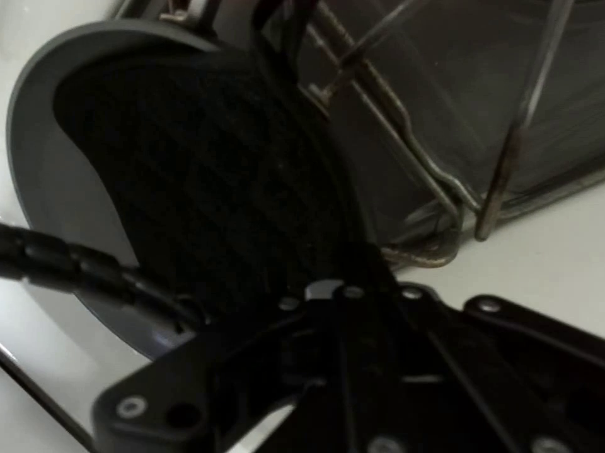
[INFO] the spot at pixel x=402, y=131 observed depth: 0.236 m
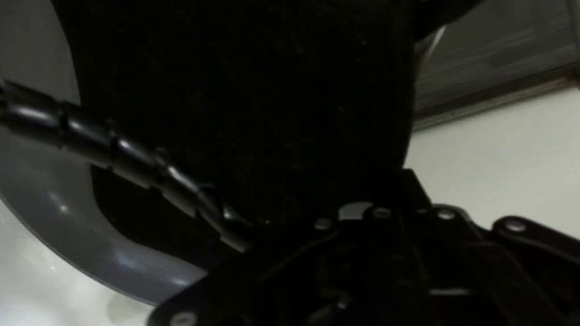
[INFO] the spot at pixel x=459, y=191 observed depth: 0.257 m
